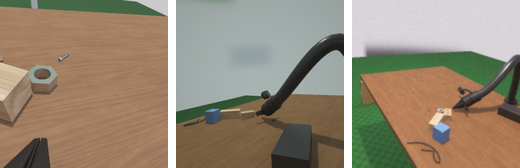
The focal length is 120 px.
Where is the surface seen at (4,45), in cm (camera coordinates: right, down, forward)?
(-13.2, -6.4, 19.4)

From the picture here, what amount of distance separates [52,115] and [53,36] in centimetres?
17.9

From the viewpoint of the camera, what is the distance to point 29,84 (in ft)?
0.418

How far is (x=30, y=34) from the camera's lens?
0.778 feet

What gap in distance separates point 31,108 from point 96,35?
230 millimetres

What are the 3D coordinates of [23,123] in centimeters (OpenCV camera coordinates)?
(-6.0, 3.9, 11.6)

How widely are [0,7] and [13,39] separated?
0.569 ft

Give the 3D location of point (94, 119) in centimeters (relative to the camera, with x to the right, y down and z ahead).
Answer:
(1.1, 4.0, 13.7)

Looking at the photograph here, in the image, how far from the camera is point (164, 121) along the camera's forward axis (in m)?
0.157

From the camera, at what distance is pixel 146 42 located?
1.051 ft

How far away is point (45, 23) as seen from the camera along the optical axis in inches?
11.13

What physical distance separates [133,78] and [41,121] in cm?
15.6

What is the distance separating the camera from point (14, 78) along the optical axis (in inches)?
4.22

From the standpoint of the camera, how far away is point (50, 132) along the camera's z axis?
117mm

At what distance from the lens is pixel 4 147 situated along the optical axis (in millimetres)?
99

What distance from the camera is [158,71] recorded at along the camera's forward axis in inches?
9.24
